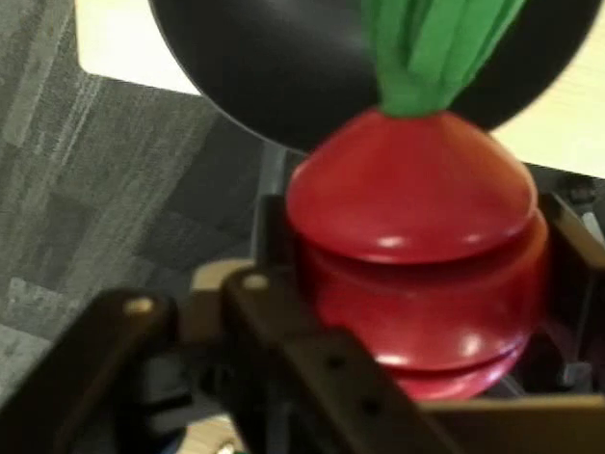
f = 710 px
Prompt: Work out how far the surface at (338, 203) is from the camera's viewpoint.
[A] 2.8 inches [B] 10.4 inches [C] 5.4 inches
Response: [C] 5.4 inches

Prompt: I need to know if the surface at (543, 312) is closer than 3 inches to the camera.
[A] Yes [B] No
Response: [B] No

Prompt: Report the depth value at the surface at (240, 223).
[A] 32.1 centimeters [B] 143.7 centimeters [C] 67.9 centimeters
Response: [B] 143.7 centimeters

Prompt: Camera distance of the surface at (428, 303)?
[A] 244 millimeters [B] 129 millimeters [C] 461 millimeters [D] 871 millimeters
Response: [B] 129 millimeters

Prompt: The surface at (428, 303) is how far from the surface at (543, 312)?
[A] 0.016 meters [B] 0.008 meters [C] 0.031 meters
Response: [C] 0.031 meters

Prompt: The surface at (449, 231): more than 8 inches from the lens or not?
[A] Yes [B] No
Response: [B] No

